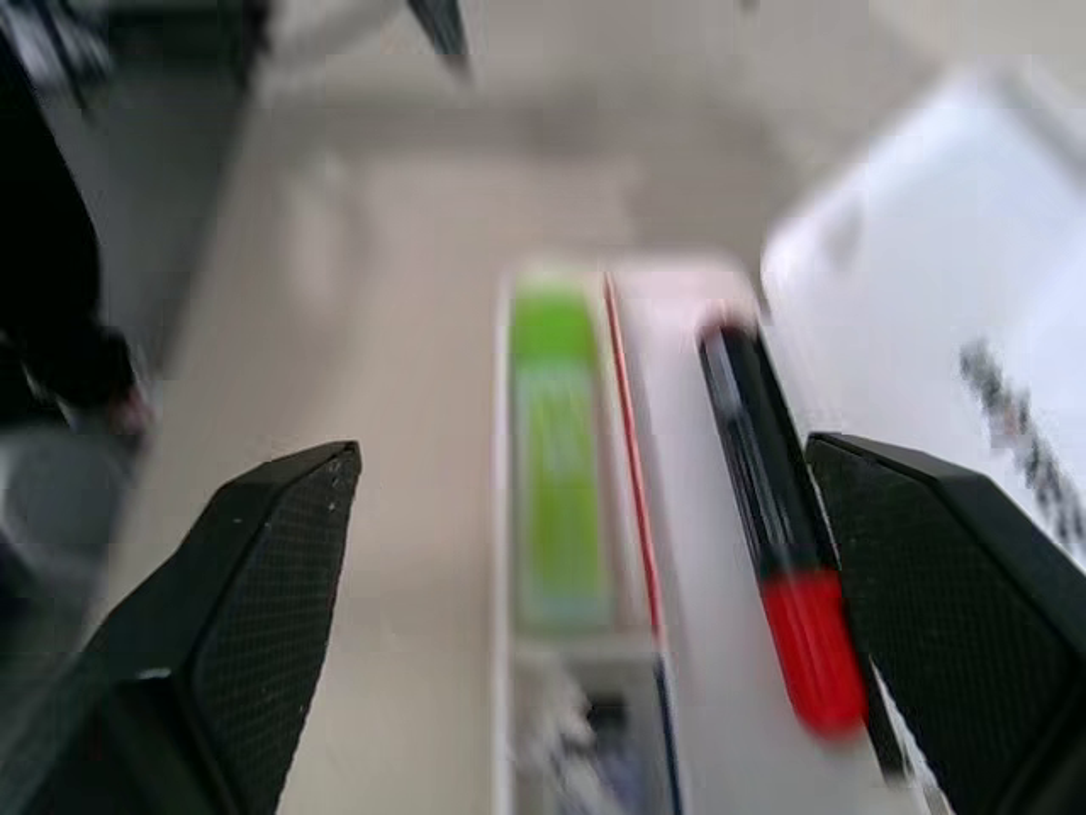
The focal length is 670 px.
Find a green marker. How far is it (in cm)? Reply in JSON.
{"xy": [564, 586], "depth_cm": 17.6}
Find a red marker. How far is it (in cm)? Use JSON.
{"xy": [801, 584], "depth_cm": 16.1}
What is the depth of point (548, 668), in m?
0.164
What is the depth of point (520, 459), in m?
0.200
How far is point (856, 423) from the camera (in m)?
0.183
